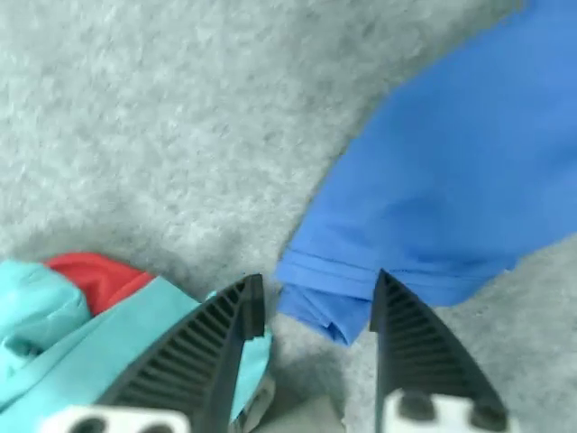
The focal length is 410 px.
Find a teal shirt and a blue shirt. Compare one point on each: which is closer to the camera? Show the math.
Teal shirt: at (99, 333), depth ≈ 19.7 cm
Blue shirt: at (451, 188), depth ≈ 21.9 cm
Depths: 19.7 < 21.9
Answer: teal shirt
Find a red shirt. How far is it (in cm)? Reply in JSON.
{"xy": [96, 274], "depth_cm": 23.2}
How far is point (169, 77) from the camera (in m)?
0.238
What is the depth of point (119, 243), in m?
0.256
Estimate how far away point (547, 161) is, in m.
0.208
